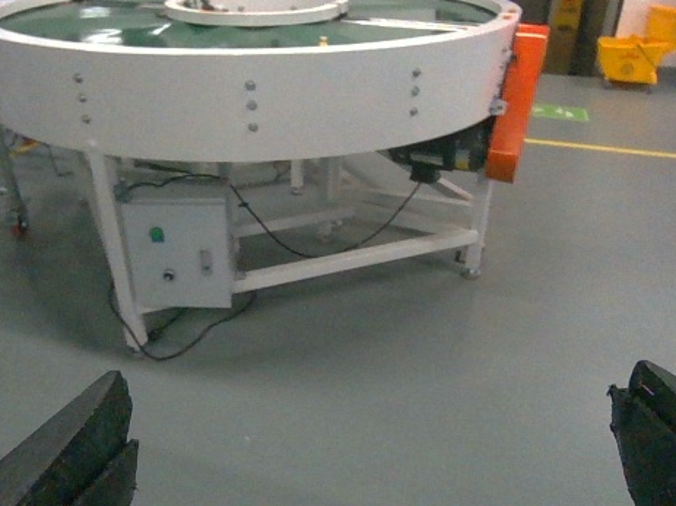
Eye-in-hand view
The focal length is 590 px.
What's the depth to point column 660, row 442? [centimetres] Around 9 cm.
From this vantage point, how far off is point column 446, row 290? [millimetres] Around 1924 mm.
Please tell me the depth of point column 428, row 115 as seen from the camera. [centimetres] Around 140 cm.
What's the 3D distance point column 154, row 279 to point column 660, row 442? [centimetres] Around 150 cm.
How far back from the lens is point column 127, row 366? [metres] Around 1.57 m.
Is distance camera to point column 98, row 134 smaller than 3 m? Yes.
